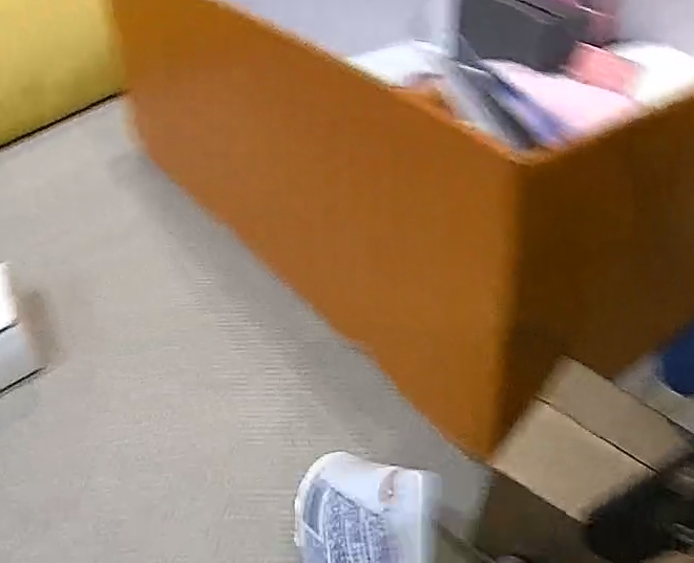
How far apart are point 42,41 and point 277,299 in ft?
0.877

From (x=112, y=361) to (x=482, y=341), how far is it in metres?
0.143

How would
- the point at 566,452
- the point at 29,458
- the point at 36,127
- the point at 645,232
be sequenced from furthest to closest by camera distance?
the point at 36,127 > the point at 29,458 > the point at 645,232 > the point at 566,452

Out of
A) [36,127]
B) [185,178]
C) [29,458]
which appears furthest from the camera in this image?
[36,127]

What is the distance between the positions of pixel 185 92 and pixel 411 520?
22.3cm

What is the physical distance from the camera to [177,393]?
0.259 metres

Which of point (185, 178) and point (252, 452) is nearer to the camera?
point (252, 452)

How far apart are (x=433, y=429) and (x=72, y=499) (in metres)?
0.115

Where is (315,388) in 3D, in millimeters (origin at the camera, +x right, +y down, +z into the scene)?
(-10, 35, 255)

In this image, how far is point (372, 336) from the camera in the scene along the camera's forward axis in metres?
0.253

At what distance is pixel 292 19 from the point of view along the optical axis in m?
0.426

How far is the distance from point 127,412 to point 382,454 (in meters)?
0.089

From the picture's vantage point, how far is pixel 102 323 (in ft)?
0.960

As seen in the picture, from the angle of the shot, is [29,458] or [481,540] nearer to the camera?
[481,540]

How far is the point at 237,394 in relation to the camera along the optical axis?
256mm

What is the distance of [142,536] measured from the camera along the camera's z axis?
0.709 feet

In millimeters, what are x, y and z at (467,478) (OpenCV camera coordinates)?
(36, 58, 224)

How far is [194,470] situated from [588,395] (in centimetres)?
12.1

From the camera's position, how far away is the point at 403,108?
0.598 feet

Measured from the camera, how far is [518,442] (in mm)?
176

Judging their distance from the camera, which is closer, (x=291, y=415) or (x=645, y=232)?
(x=645, y=232)

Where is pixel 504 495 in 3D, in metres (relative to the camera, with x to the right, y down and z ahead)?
(0.037, 0.050, 0.176)

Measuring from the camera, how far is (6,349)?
26.9 centimetres
